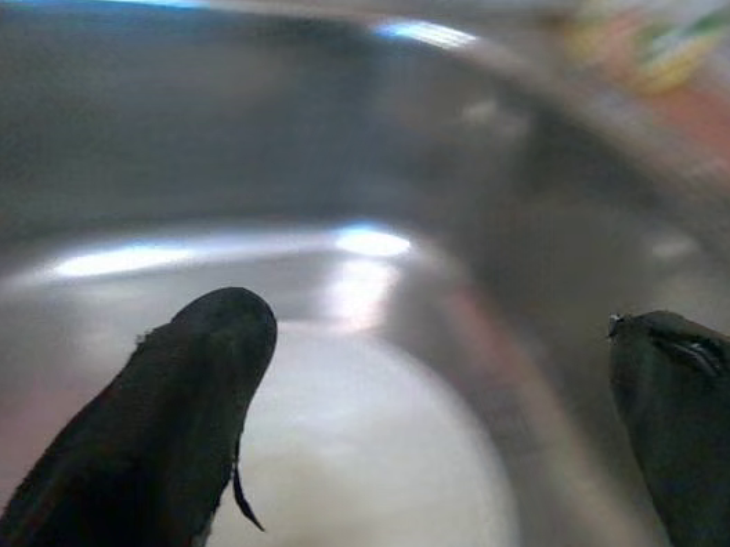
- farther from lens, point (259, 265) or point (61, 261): Point (259, 265)
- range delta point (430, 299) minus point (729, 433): 11 in
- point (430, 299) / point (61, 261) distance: 8 in
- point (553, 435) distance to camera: 12 in
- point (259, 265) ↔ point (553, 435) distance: 8 in
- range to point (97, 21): 9 in
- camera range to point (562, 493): 11 in
